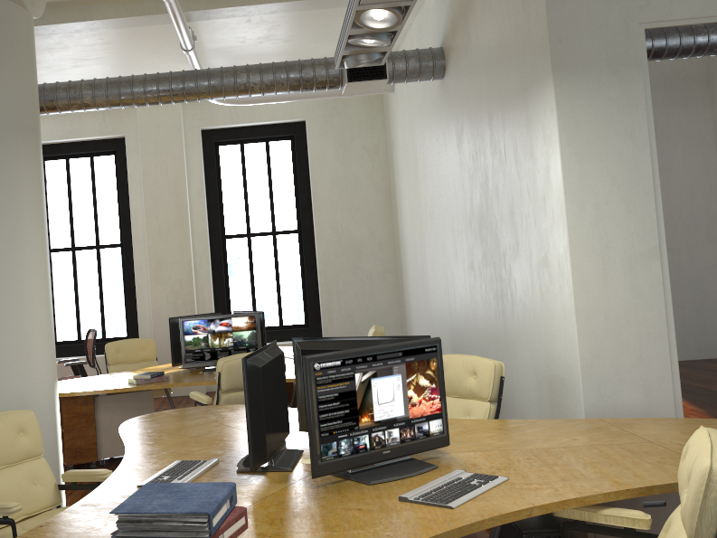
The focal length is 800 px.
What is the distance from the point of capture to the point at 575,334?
17.2 ft

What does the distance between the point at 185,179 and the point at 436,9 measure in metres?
4.86

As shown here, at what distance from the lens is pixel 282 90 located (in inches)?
312

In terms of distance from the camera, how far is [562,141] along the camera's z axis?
5.23 meters

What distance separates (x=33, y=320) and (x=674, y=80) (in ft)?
34.2

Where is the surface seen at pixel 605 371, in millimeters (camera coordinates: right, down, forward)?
(1476, 620, 5241)

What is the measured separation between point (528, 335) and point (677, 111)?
7.72 m

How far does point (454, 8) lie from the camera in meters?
7.48

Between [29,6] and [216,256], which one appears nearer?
[29,6]

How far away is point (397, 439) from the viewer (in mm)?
3661

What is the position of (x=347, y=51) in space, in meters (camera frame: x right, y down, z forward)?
(-0.07, -1.24, 4.62)

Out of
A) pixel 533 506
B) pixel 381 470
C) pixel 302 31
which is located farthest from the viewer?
pixel 302 31

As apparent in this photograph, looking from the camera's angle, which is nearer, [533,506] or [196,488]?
[196,488]

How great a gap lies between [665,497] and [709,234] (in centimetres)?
974

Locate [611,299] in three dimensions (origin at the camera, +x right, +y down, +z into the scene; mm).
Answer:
(1519, 184, 5251)

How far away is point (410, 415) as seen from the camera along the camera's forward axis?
3719 millimetres

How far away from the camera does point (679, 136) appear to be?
41.2 ft

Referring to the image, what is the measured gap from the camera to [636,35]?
528cm

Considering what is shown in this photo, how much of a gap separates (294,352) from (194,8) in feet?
15.1

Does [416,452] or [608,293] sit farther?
[608,293]

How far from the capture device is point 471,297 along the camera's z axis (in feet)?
25.5

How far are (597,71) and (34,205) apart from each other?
3.76 metres

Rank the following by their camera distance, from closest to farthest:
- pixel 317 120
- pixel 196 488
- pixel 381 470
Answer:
pixel 196 488 → pixel 381 470 → pixel 317 120
